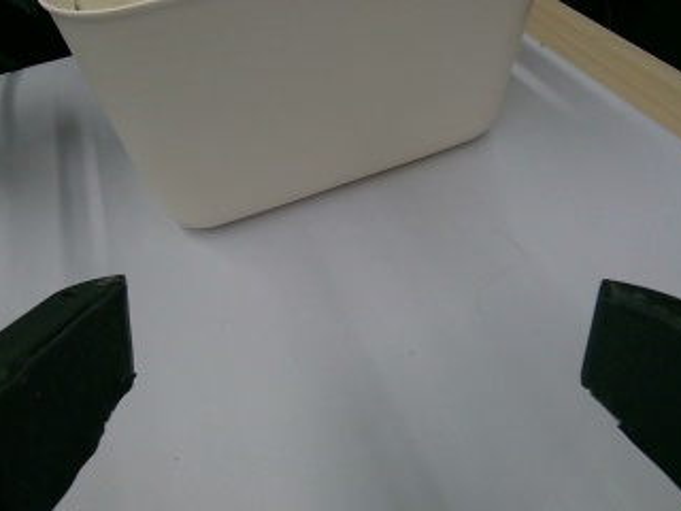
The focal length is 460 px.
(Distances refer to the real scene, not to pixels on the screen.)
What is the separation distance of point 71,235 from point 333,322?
19.2 centimetres

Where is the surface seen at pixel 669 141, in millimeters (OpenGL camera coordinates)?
(227, 79, -334)

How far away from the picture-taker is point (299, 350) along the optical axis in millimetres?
246

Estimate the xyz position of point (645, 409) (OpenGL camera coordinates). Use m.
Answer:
(0.047, -0.024, -0.074)

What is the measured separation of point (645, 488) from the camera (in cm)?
20.3

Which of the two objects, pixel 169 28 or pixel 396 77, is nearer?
pixel 169 28

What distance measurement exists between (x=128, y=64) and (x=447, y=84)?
176 millimetres

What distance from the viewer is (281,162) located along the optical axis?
27.0 centimetres

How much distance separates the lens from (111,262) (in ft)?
0.942

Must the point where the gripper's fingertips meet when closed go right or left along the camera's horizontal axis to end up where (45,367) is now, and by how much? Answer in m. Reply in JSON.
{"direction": "left", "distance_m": 0.043}

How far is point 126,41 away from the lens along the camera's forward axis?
0.182 m

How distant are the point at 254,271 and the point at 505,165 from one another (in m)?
0.186

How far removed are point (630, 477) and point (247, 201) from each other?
0.236 meters

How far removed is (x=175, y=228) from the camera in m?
0.302

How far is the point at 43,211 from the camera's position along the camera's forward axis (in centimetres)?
31.6

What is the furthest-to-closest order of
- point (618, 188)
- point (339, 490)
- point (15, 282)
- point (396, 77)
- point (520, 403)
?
1. point (618, 188)
2. point (15, 282)
3. point (396, 77)
4. point (520, 403)
5. point (339, 490)

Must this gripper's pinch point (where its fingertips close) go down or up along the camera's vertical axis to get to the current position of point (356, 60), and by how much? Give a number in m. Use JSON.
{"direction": "up", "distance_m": 0.105}

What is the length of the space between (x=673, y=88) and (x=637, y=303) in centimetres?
40.9

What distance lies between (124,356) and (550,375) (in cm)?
21.1

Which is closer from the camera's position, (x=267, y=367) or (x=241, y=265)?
(x=267, y=367)

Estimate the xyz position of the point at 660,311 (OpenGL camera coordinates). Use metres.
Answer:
(0.047, -0.008, -0.071)

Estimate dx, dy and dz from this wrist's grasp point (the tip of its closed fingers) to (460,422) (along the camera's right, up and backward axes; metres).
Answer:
(0.055, -0.072, -0.108)

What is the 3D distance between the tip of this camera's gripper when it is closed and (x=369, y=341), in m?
0.141

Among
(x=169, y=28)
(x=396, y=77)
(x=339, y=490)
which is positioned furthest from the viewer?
(x=396, y=77)

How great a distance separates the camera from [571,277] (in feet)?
0.880

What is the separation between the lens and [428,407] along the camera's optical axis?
22.5cm

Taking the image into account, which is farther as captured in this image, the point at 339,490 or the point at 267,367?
the point at 267,367
